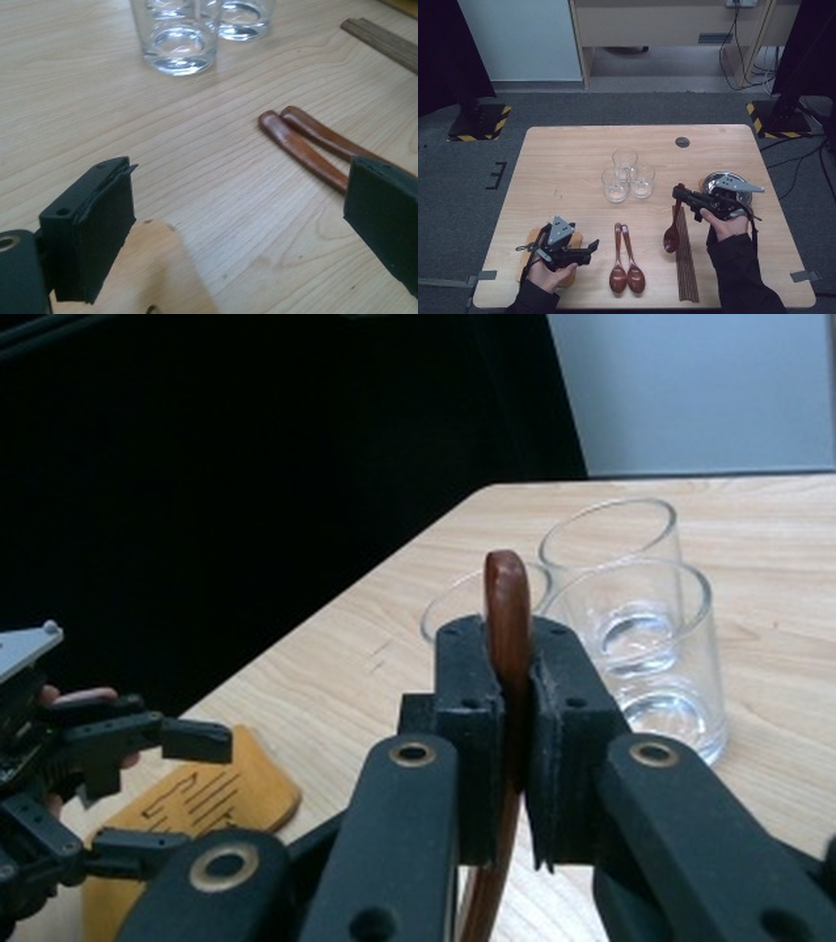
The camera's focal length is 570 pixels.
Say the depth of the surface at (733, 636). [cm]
Depth: 31.1 cm.
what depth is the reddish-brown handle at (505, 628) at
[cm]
That's 9.0 cm.
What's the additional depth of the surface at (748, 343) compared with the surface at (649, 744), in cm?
122.8 cm more distance.
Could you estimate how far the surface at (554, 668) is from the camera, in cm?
It's roughly 8.8 cm from the lens.
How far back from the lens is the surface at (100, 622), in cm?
119.5 cm, roughly.
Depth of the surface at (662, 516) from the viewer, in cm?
Maybe 29.4 cm.
